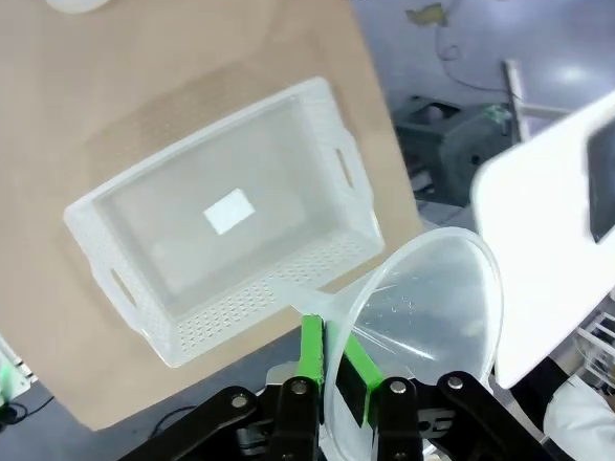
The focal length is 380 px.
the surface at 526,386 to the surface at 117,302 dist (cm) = 199
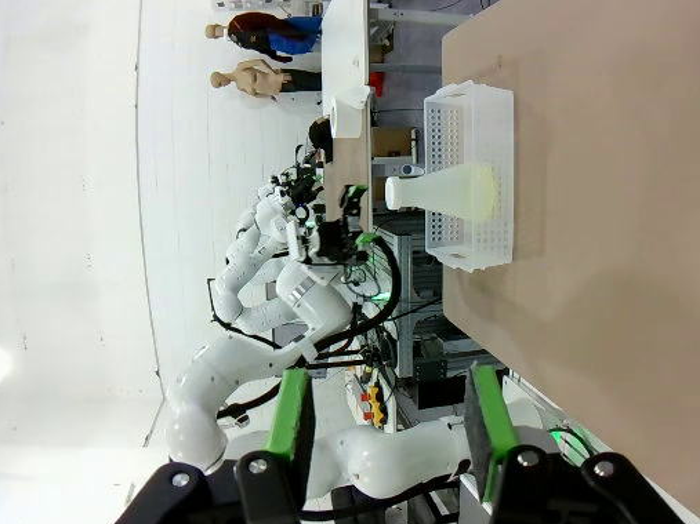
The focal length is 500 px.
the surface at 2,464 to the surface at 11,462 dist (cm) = 9
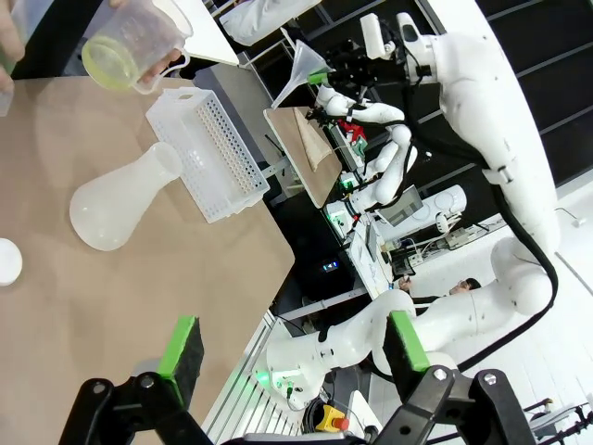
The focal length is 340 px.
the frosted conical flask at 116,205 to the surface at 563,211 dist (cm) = 518
